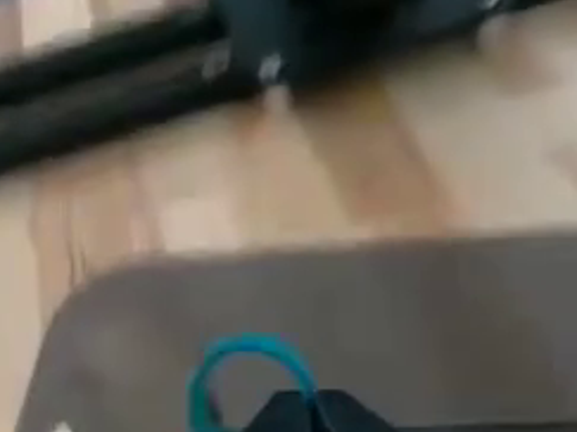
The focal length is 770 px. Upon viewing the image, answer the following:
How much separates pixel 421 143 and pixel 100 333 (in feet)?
0.503

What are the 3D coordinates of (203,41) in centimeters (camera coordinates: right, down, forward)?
(-4.4, -8.7, 39.6)

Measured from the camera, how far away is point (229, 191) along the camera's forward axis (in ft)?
1.083

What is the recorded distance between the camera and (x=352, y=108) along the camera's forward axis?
35.3 cm

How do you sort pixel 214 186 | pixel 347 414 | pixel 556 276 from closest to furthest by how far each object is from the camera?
pixel 347 414 → pixel 556 276 → pixel 214 186

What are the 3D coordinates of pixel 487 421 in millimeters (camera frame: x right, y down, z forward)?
(62, 64, 236)

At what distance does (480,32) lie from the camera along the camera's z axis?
1.225 feet

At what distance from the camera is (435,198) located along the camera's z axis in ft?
1.008

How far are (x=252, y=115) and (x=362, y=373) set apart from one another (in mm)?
151

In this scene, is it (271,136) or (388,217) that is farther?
(271,136)

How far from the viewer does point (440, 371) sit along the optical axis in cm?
25.1

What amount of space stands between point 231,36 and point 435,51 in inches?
3.77

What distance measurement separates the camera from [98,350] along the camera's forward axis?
281 mm

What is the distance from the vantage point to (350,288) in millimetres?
281

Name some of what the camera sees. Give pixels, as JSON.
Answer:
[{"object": "teal rubber band", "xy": [241, 361]}]

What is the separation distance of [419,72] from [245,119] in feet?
0.269

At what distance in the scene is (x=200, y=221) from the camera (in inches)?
12.57

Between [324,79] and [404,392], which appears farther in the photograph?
[324,79]
